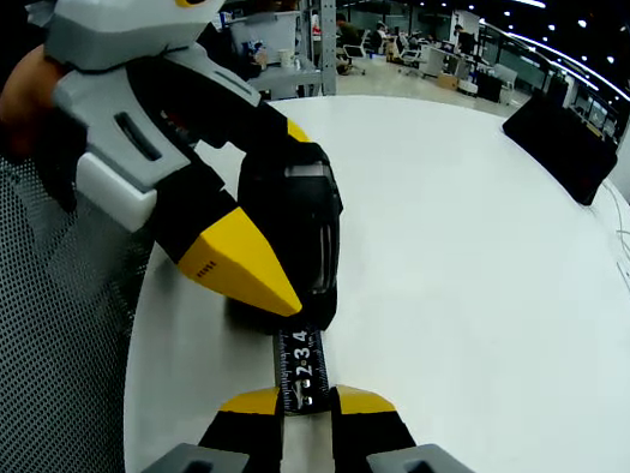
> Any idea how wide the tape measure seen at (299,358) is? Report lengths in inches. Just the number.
0.9
